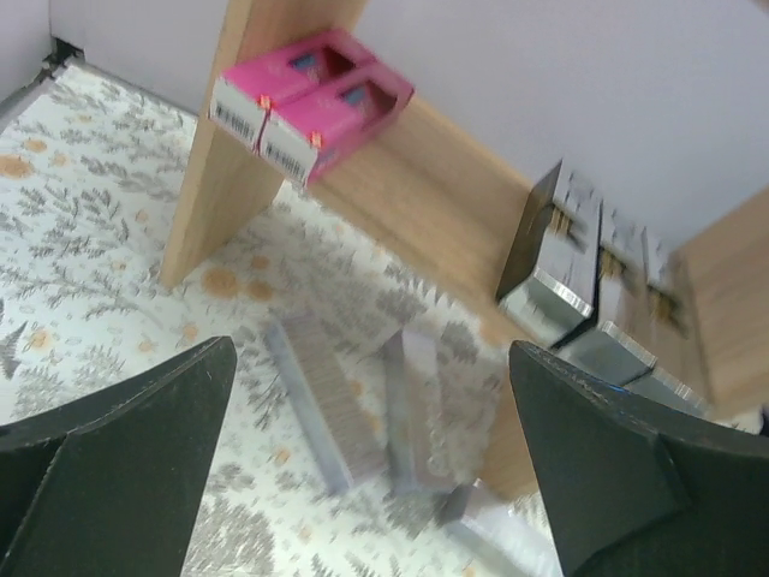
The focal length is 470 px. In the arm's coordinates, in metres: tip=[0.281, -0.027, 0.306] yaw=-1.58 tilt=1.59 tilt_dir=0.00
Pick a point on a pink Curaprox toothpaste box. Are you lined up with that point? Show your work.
Pink Curaprox toothpaste box: at (310, 132)
Where the gripper would land if lowered straight down: (187, 545)
Offset right in the picture ≈ -0.023 m (measured parallel to the ground, though from here the point appears right of the landing spot)
Offset up in the picture ≈ 0.167 m
Picture right, in the arm's axes = (cos(yaw), sin(yaw)) = (cos(-1.58), sin(-1.58)) = (-0.009, -1.000)
Picture up, in the arm's axes = (-sin(yaw), cos(yaw)) = (1.000, -0.009)
Move = offset right · picture right + offset up · picture up = -0.023 · (-0.009, -1.000) + 0.167 · (1.000, -0.009) = (0.167, 0.021) m
Target = tip + move = (0.281, -0.027) + (0.167, 0.021) = (0.448, -0.006) m
Length of the move = √(0.167² + 0.021²) = 0.168 m
Lined up (within 0.02 m)? 0.168 ≥ 0.02, so no
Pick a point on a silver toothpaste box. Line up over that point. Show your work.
Silver toothpaste box: at (546, 291)
Where the gripper would land if lowered straight down: (187, 545)
Offset right in the picture ≈ 0.144 m
Offset up in the picture ≈ 0.112 m
Picture right, in the arm's axes = (cos(yaw), sin(yaw)) = (cos(-1.58), sin(-1.58)) = (-0.009, -1.000)
Picture up, in the arm's axes = (-sin(yaw), cos(yaw)) = (1.000, -0.009)
Move = offset right · picture right + offset up · picture up = 0.144 · (-0.009, -1.000) + 0.112 · (1.000, -0.009) = (0.111, -0.145) m
Target = tip + move = (0.281, -0.027) + (0.111, -0.145) = (0.392, -0.172) m
Length of the move = √(0.111² + (-0.145)²) = 0.183 m
Lined up to begin with (within 0.02 m)? 0.183 ≥ 0.02, so no
